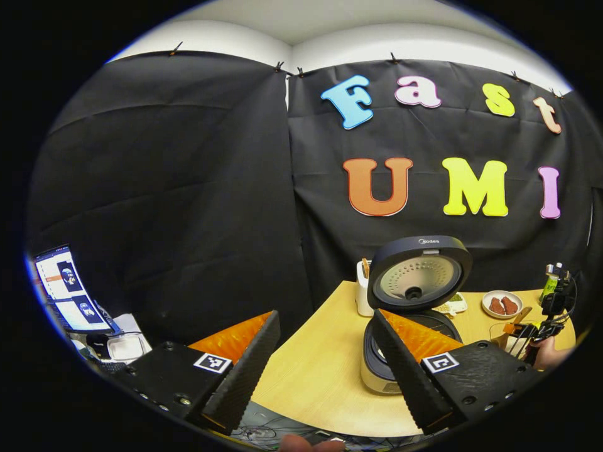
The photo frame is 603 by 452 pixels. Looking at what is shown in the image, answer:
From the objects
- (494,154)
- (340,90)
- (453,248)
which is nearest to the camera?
(453,248)

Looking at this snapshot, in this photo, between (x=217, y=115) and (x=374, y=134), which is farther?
(x=374, y=134)

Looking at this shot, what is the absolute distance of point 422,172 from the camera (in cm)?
73.8

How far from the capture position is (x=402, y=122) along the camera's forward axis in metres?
0.725

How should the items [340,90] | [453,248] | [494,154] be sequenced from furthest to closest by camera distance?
[340,90]
[494,154]
[453,248]

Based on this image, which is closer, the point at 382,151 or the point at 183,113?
the point at 183,113

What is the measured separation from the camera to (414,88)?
0.630 m

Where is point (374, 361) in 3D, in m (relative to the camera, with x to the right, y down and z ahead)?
(0.127, 0.299, 0.284)

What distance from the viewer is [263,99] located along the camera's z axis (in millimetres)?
793

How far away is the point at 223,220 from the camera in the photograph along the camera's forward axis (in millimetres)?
744

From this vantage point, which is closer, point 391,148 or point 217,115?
point 217,115

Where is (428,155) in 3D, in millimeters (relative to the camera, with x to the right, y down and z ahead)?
(551, -365, 708)

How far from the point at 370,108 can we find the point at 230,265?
1.030 metres

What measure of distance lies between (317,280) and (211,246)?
621 mm

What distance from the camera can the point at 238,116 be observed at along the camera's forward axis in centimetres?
72.1

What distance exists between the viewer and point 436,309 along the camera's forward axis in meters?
0.537

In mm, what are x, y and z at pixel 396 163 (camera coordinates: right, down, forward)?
(418, -324, 788)

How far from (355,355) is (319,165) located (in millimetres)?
914

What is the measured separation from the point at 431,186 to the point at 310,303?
3.188ft

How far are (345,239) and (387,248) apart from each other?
0.635 m

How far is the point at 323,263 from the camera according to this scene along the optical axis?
104.9cm

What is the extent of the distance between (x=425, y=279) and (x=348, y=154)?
2.455 ft

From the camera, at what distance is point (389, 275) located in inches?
14.31
